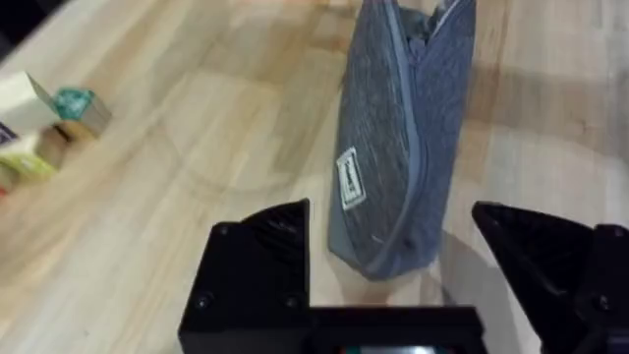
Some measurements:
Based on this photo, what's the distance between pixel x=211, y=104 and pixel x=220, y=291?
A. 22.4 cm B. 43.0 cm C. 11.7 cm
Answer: A
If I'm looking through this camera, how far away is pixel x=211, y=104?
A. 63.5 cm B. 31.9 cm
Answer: B
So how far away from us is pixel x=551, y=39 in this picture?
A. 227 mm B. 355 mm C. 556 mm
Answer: B
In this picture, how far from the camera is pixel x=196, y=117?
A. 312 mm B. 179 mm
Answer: A
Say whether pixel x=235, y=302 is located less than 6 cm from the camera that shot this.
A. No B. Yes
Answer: A
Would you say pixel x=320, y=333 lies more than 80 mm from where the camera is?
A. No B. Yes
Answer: B
